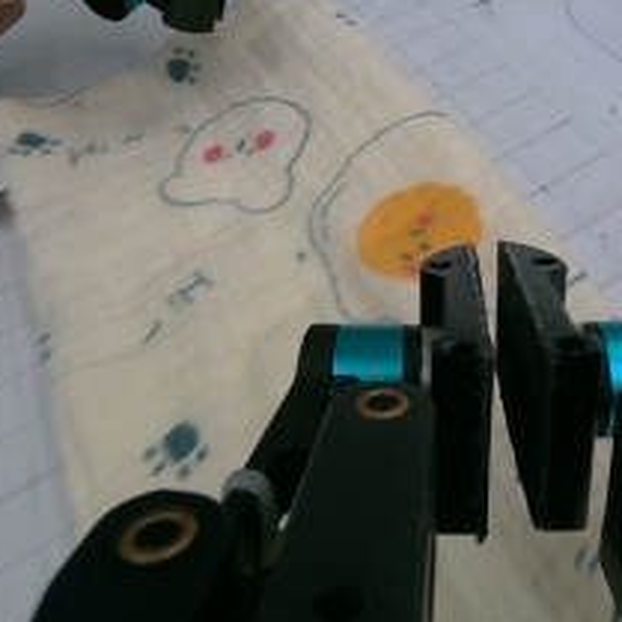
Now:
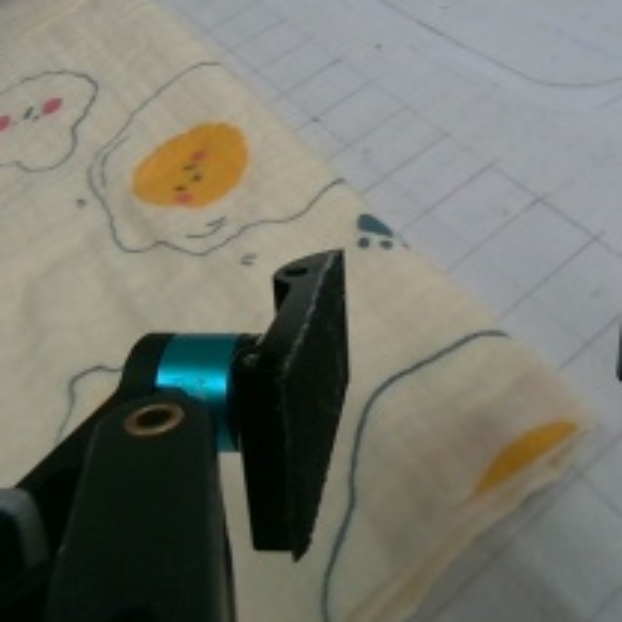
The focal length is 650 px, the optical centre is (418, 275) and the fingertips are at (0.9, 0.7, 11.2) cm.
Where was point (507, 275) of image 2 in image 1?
out of view
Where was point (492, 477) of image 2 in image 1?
out of view
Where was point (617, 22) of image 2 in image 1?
out of view
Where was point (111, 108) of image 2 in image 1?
[326, 148]
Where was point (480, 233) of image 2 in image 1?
out of view
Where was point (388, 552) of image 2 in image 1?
out of view
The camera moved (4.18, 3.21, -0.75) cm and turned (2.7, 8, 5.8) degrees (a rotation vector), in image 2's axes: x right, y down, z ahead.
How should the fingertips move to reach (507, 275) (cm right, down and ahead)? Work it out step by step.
Match in image 1: out of view, so can't triangulate
Depth by eye ~ 16.3 cm
Right of the camera = (x - centre x) * depth / focal length = (507 - 418) * 16.3 / 650 = 2.2 cm
Down from the camera = (y - centre y) * depth / focal length = (275 - 275) * 16.3 / 650 = 0.0 cm
From the fingertips = (right, down, depth) - fingertips = (2.2, 0.0, 16.3) - (0.9, 0.7, 11.2) = (1.3, -0.7, 5.1) cm
Is that point where the fingertips would close? no
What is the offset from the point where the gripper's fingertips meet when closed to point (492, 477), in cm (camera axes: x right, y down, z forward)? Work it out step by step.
Match in image 1: out of view, so can't triangulate
Depth by eye ~ 13.1 cm
Right of the camera = (x - centre x) * depth / focal length = (492 - 418) * 13.1 / 650 = 1.5 cm
Down from the camera = (y - centre y) * depth / focal length = (477 - 275) * 13.1 / 650 = 4.1 cm
From the fingertips = (right, down, depth) - fingertips = (1.5, 4.1, 13.1) - (0.9, 0.7, 11.2) = (0.6, 3.4, 1.9) cm
Is that point where the fingertips would close? no
